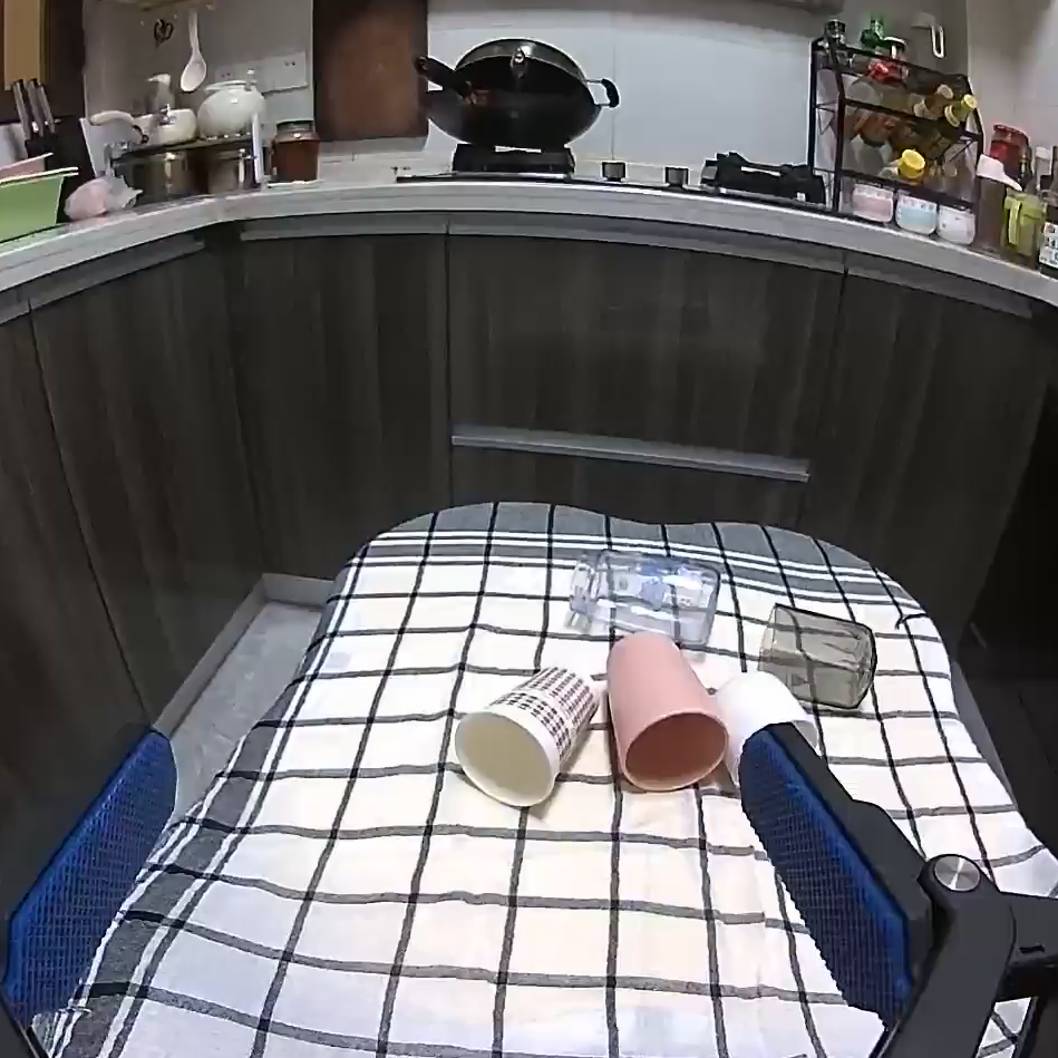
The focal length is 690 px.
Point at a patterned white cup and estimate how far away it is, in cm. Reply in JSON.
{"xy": [527, 729], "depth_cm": 40.0}
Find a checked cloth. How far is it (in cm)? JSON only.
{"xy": [466, 950], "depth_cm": 33.2}
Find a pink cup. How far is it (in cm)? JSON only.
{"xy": [663, 712], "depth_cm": 40.4}
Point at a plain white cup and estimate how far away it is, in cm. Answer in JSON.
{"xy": [756, 701], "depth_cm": 42.1}
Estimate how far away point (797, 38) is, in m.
1.044
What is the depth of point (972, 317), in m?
0.795
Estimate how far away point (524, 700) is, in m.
0.428
